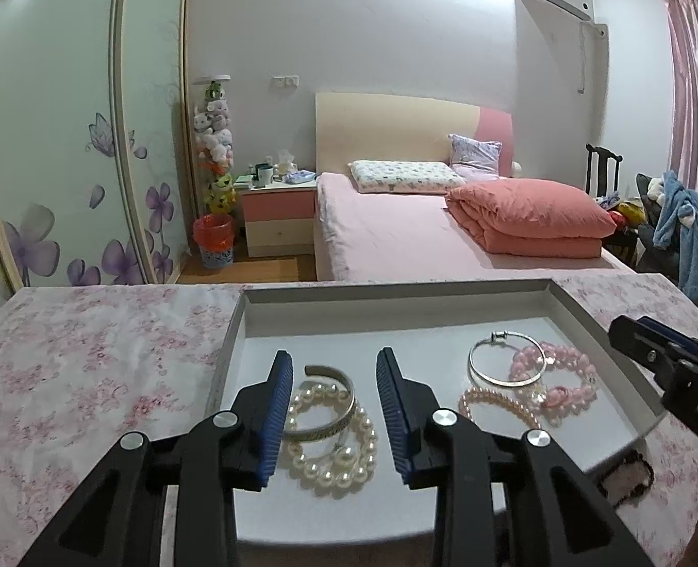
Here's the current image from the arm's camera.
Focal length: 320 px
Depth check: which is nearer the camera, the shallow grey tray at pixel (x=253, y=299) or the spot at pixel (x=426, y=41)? shallow grey tray at pixel (x=253, y=299)
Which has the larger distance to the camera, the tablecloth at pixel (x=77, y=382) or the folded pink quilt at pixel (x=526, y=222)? folded pink quilt
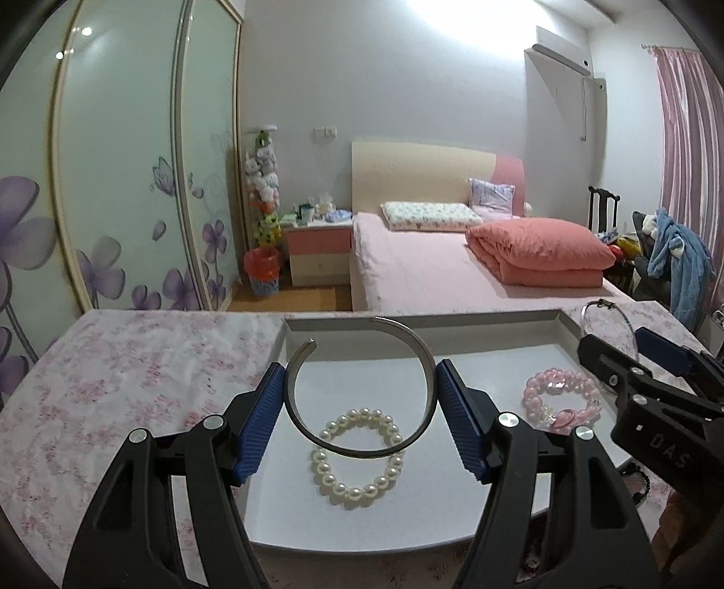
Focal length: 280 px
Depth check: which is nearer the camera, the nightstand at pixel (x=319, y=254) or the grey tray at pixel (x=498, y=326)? grey tray
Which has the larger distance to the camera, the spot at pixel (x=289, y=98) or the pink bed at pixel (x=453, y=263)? spot at pixel (x=289, y=98)
